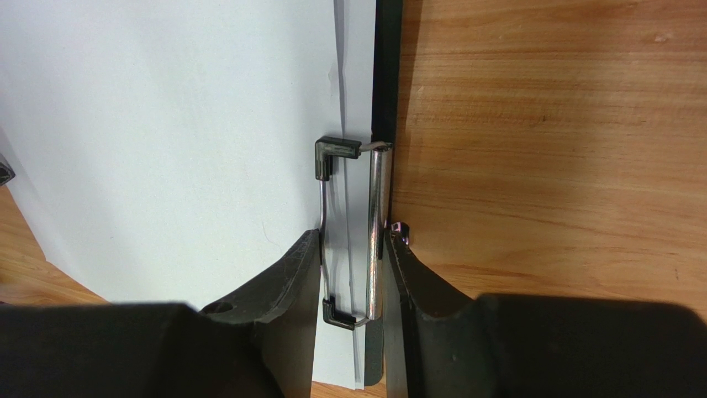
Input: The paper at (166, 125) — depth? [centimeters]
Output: about 18.2 centimeters
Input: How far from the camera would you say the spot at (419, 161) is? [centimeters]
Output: about 13.5 centimeters
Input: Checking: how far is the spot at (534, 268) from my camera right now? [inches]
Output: about 5.4 inches
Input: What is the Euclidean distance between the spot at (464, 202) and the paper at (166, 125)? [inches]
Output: about 5.9 inches
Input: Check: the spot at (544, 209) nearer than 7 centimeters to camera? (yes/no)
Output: no
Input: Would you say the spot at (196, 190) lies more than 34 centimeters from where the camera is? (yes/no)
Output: no
